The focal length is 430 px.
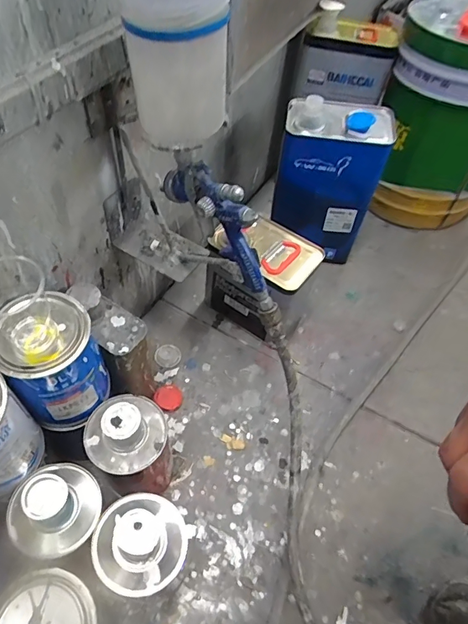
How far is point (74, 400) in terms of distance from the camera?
0.484 m

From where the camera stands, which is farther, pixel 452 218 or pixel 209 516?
pixel 452 218

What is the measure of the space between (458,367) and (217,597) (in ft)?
1.862

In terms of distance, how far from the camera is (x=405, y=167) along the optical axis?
1006mm

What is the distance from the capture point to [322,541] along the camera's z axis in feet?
1.923

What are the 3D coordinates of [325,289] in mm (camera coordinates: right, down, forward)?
(178, -41, 875)

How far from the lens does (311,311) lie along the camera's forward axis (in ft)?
2.719

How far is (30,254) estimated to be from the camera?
492mm

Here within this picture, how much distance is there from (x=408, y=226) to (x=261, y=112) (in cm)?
42.7

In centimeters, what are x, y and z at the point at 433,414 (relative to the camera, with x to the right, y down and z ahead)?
(33.0, 17.2, 73.5)

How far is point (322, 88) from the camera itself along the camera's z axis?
931mm

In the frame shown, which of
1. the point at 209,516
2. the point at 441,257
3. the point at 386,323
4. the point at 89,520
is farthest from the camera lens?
the point at 441,257

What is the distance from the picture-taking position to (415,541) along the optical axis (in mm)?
606

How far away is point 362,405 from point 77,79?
59.6 centimetres

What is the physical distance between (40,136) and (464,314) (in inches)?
31.60

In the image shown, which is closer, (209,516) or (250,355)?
(209,516)

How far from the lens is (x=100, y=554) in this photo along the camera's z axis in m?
0.427

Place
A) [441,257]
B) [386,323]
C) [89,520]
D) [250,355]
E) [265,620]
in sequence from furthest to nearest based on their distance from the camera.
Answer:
[441,257]
[386,323]
[250,355]
[265,620]
[89,520]

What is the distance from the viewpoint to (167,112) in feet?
1.352

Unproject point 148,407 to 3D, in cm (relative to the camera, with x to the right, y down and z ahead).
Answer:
(-11.0, 12.3, 54.3)

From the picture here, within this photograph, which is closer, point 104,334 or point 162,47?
point 162,47

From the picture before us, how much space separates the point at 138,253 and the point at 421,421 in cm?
52.8

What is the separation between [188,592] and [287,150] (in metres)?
0.673
